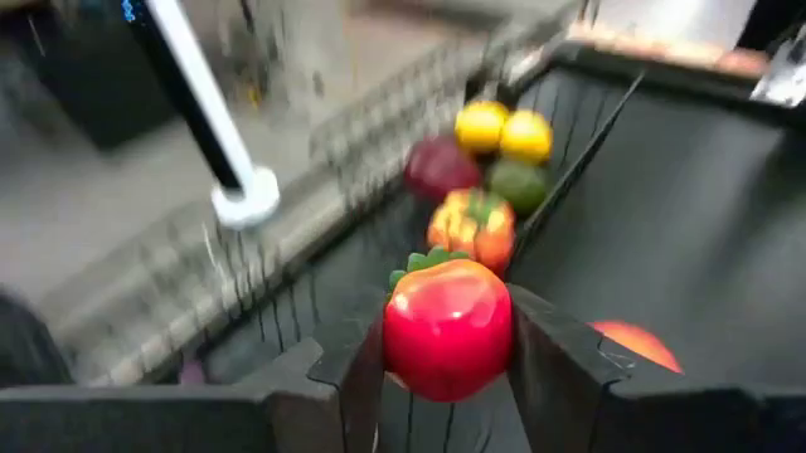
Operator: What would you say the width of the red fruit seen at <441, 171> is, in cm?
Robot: Approx. 7.3 cm
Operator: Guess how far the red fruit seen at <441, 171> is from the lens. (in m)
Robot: Approx. 0.431 m
